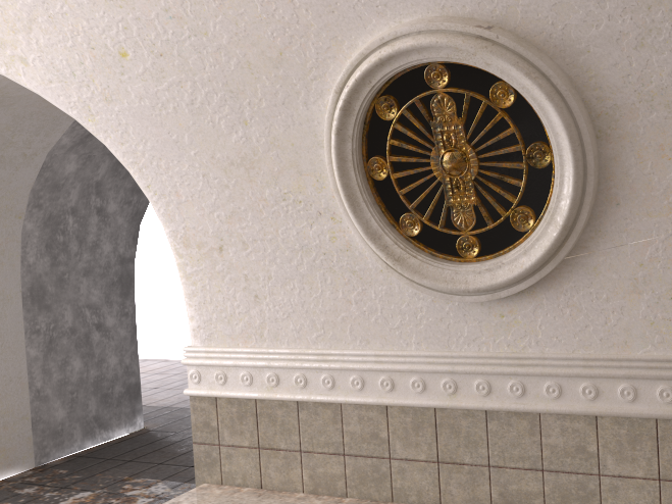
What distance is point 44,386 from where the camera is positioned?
24.6ft

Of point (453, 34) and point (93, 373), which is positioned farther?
point (93, 373)

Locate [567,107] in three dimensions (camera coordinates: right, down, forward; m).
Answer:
(0.91, -0.56, 3.48)

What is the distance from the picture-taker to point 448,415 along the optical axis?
412cm

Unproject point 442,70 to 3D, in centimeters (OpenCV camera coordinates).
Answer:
(43, -74, 368)

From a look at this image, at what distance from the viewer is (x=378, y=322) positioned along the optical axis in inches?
168

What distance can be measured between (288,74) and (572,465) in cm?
211

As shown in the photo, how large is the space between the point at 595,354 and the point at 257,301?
5.62 ft

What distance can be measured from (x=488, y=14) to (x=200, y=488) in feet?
9.27

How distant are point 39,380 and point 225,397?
328 centimetres

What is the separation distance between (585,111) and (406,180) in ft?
3.50

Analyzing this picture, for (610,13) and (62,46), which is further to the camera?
(62,46)

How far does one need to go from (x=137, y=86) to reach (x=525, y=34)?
6.42ft

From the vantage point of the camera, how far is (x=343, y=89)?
3.89 meters

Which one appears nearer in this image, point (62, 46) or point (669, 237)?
point (669, 237)

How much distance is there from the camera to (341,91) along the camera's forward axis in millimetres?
3902

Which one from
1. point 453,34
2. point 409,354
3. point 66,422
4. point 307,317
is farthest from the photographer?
point 66,422

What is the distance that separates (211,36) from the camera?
13.4 feet

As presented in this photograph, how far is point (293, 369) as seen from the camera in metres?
4.53

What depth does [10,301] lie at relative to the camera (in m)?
7.24

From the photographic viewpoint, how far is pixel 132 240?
8.35 m

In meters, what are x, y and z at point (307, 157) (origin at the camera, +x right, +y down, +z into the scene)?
(-0.13, -0.44, 4.21)

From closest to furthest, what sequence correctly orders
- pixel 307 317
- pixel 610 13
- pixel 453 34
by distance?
pixel 610 13 < pixel 453 34 < pixel 307 317
